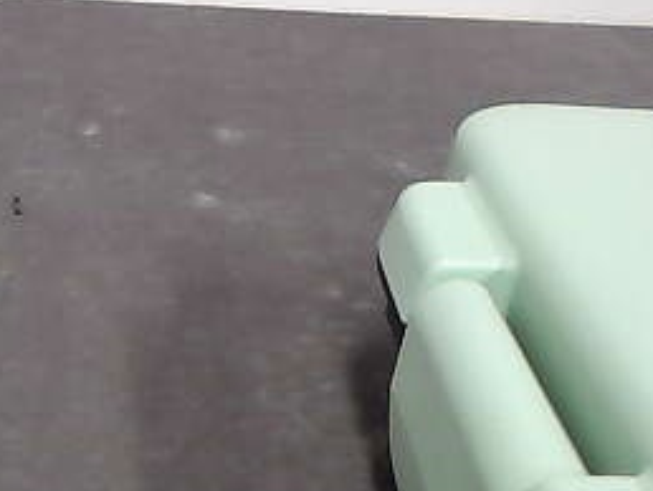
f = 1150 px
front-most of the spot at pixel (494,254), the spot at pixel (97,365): the spot at pixel (494,254)
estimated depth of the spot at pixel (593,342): 0.246 m
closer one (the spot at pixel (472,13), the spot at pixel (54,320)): the spot at pixel (54,320)
